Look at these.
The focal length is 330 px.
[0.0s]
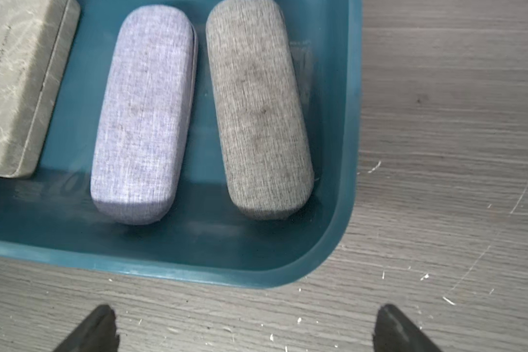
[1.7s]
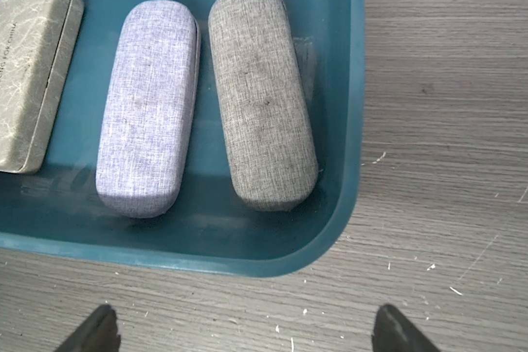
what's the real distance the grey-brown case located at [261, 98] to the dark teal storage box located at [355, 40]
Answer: The estimated distance from the dark teal storage box located at [355, 40] to the grey-brown case located at [261, 98] is 0.066 metres.
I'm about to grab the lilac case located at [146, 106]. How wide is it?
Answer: The estimated width of the lilac case located at [146, 106] is 0.061 metres.
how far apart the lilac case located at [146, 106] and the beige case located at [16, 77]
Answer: The straight-line distance between the lilac case located at [146, 106] and the beige case located at [16, 77] is 0.111 metres.
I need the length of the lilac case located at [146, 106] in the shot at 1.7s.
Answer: Lengthwise, the lilac case located at [146, 106] in the shot at 1.7s comes in at around 0.151 metres.
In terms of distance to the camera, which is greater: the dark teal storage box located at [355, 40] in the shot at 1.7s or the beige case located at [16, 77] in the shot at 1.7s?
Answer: For the dark teal storage box located at [355, 40] in the shot at 1.7s versus the beige case located at [16, 77] in the shot at 1.7s, the deeper object is the beige case.
